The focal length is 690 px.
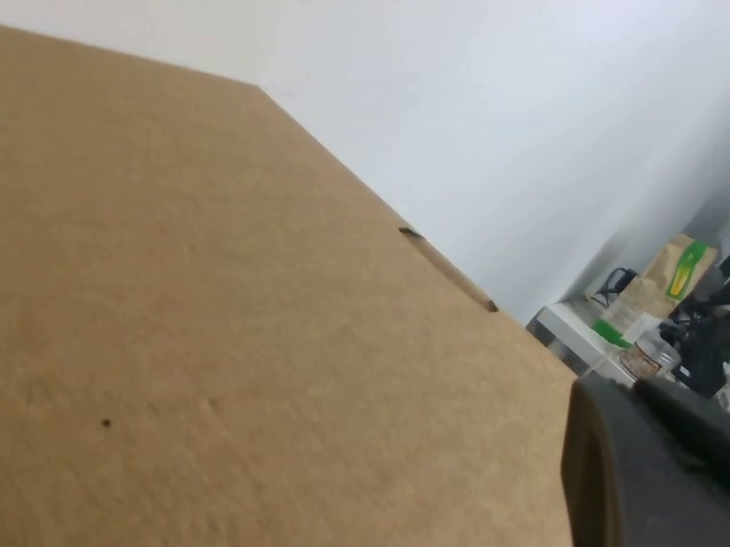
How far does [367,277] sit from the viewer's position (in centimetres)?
30.0

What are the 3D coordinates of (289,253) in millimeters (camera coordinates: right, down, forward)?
(-29, -12, 285)

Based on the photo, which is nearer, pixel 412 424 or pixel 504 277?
pixel 412 424

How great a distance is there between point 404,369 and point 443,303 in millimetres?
65

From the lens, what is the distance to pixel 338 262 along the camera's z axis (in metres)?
0.298

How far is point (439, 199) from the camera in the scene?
2.389ft

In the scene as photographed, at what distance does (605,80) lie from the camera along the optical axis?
797 mm

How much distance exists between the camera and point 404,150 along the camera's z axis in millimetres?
630

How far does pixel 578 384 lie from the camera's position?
11.4cm

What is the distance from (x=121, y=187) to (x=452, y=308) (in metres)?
0.150

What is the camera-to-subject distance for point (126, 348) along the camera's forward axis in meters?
0.200

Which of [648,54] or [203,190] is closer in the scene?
[203,190]

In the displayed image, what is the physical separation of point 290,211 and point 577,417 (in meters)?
0.222

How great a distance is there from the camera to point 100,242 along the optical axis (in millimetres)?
234

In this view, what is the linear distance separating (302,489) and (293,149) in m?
0.234

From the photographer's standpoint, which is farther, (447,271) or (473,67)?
(473,67)

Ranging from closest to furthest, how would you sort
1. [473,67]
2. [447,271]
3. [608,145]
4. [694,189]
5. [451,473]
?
[451,473] < [447,271] < [473,67] < [608,145] < [694,189]

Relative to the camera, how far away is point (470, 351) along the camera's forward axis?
291mm

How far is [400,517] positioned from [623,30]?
705 millimetres

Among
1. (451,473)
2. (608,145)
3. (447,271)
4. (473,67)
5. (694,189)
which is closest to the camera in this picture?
(451,473)

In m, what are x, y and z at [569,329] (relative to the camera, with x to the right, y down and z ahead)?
(0.393, 0.091, 1.290)

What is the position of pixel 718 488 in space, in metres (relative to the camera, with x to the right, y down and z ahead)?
(0.043, 0.025, 0.083)

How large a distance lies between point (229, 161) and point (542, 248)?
2.476ft
